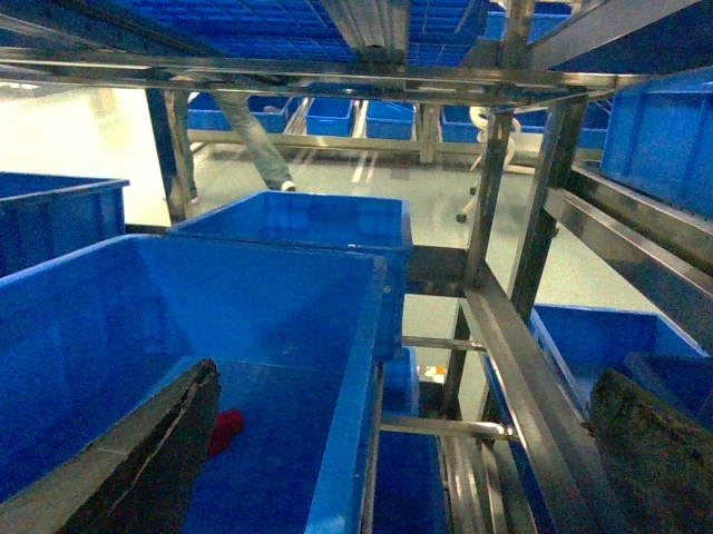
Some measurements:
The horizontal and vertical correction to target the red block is 14.7 cm to the left and 27.8 cm down.
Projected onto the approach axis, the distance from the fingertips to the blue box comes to 14.3 cm.
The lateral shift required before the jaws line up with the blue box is 1.5 cm to the left.
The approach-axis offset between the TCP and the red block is 22.0 cm.
